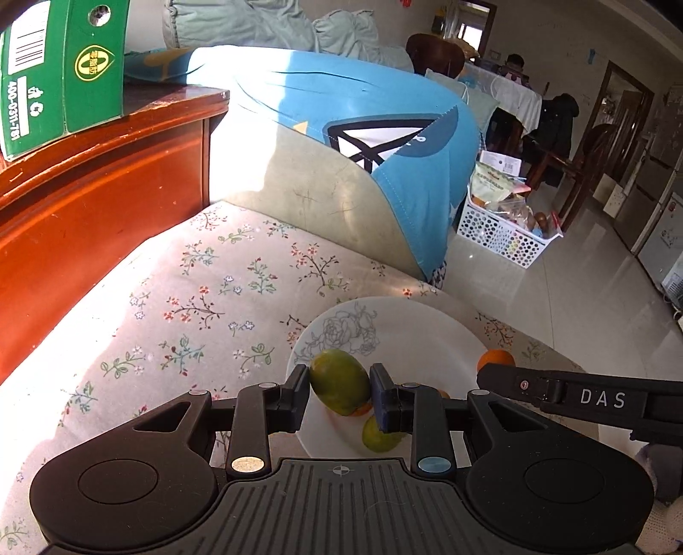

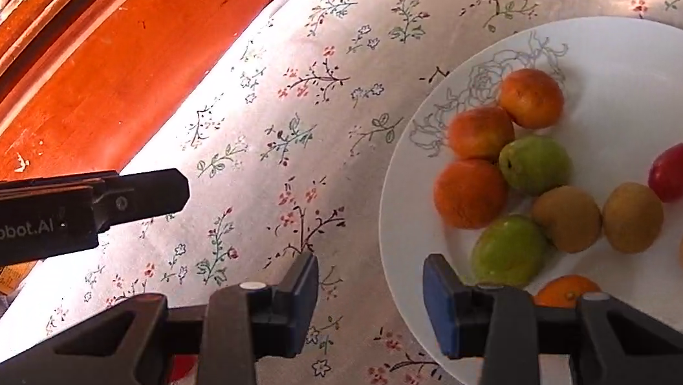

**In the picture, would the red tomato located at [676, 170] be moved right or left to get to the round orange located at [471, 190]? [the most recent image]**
left

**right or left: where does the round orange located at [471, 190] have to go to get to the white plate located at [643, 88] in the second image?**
right

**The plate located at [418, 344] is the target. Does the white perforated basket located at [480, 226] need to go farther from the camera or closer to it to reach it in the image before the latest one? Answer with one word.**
closer

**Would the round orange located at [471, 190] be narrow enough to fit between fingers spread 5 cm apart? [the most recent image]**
yes

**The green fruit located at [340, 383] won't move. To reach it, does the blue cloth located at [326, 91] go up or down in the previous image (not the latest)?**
down

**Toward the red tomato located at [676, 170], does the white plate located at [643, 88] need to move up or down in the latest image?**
down

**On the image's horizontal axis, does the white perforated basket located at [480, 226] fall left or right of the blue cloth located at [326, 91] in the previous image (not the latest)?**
right

